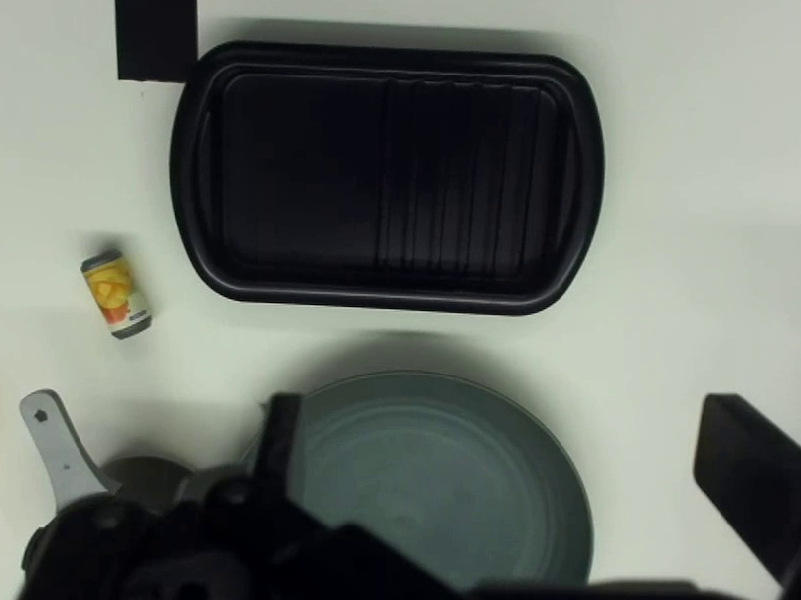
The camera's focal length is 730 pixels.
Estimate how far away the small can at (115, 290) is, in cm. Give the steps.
Actual span ≈ 5.6 cm
Edges: (98, 253), (136, 333)
Span in pixels = √((136 − 98)² + (333 − 253)²) = 89 px
Depth = focal length × actual span ÷ span in pixels = 730 × 5.6 ÷ 89 = 45.9 cm
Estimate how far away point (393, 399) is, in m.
0.483
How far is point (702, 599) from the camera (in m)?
0.094
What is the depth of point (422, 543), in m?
0.520
